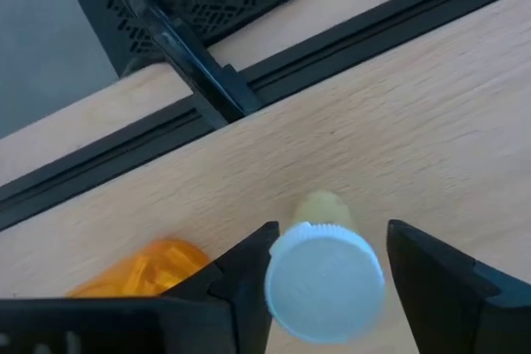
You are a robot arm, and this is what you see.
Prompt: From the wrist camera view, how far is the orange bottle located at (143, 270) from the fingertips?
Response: 80 mm

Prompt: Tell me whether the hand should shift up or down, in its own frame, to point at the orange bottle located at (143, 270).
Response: down

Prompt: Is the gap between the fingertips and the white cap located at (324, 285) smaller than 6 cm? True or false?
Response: true

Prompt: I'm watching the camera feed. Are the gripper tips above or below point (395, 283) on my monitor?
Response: above

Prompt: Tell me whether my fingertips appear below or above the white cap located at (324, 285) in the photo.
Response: above

